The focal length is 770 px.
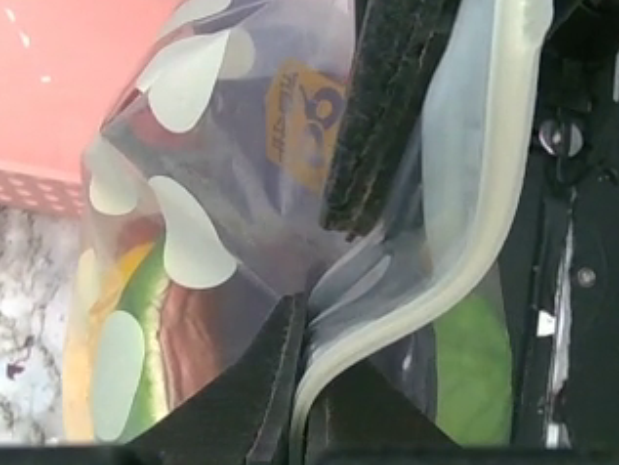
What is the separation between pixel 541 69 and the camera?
20.50 inches

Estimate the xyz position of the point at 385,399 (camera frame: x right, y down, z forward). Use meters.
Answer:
(0.009, 0.020, 0.093)

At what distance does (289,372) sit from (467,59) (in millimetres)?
47

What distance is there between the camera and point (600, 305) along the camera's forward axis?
47.7 cm

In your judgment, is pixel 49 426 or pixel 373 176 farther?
pixel 49 426

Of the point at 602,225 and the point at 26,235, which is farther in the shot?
the point at 602,225

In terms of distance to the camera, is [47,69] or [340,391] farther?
[47,69]

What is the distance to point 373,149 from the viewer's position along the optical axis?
0.10 m

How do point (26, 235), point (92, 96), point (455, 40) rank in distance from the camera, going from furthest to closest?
point (92, 96), point (26, 235), point (455, 40)

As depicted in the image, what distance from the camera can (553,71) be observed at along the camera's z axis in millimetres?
522

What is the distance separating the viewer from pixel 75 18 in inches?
19.88

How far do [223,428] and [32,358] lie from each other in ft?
1.24

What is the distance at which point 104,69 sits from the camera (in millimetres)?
494

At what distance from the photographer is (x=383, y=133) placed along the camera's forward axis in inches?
3.72

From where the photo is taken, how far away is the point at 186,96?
0.561 ft

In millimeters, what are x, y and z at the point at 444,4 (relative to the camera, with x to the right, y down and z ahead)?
(15, -26, 86)

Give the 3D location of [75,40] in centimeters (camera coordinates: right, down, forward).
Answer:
(-15.1, -12.4, 49.9)

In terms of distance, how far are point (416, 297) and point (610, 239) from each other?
17.33 inches

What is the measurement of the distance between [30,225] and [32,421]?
0.369ft

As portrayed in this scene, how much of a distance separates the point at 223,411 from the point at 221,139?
3.41 inches

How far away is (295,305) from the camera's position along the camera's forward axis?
138mm

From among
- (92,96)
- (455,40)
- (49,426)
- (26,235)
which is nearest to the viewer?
(455,40)

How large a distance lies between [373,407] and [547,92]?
47.0 centimetres
